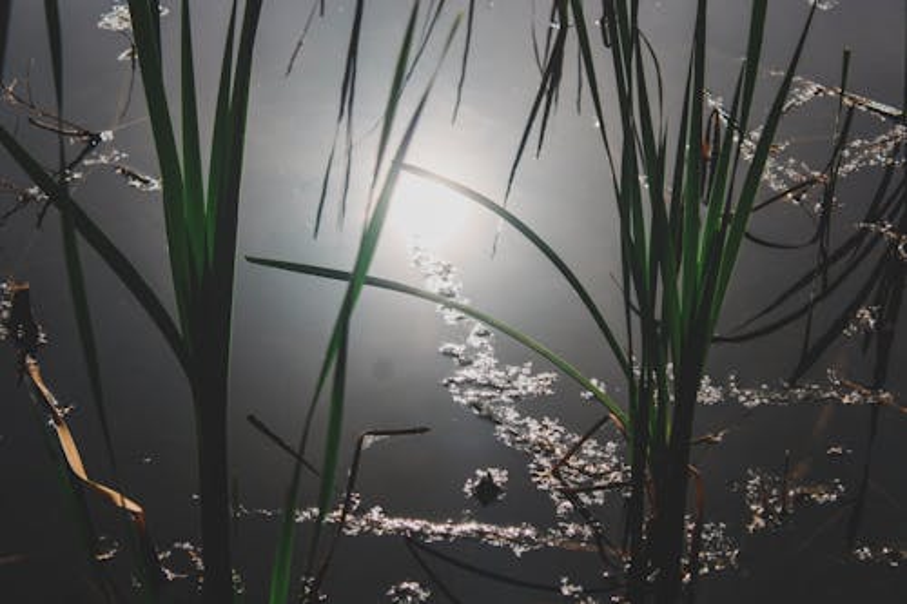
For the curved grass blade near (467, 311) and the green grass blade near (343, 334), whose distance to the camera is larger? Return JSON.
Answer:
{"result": "curved grass blade"}
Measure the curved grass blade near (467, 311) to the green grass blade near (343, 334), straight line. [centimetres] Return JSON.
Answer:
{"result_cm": 37.1}
